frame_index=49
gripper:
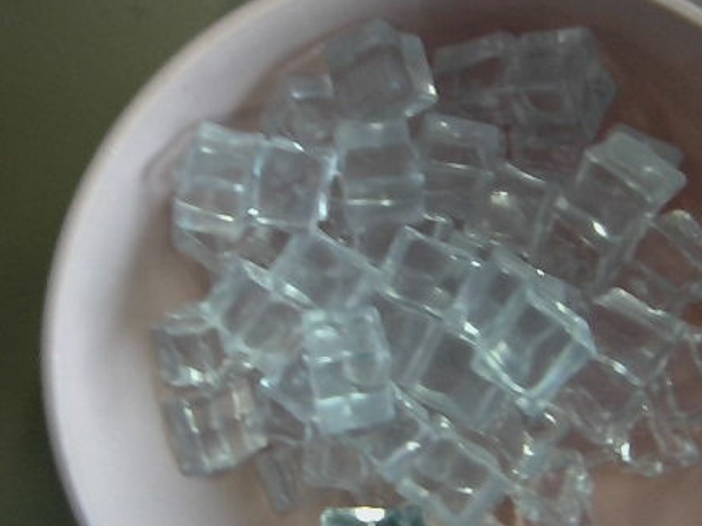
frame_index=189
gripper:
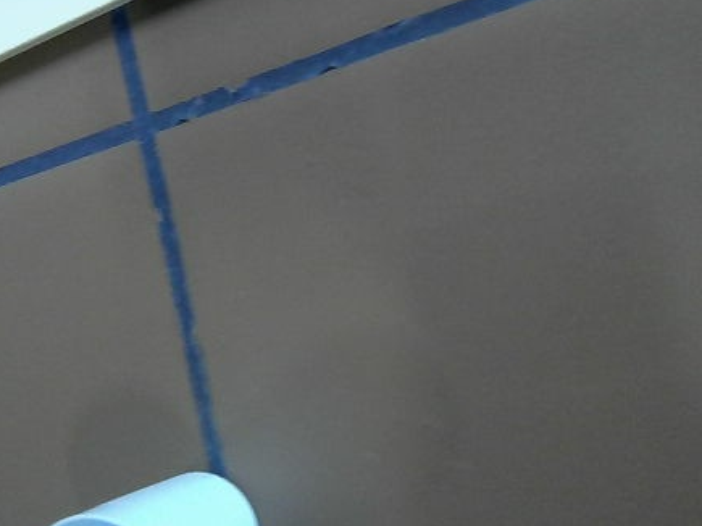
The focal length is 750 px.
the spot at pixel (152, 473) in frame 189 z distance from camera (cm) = 37.0
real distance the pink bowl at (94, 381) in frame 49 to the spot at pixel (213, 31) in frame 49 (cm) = 9.8
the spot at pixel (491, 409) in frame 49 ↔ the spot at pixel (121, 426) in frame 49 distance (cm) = 10.5
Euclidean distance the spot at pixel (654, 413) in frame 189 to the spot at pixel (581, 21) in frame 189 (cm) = 15.6
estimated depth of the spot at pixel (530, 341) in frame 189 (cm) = 31.2
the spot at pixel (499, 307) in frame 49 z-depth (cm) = 21.1
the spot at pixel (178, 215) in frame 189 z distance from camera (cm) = 35.6
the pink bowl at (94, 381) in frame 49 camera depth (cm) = 19.8
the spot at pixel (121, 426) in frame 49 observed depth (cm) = 21.0
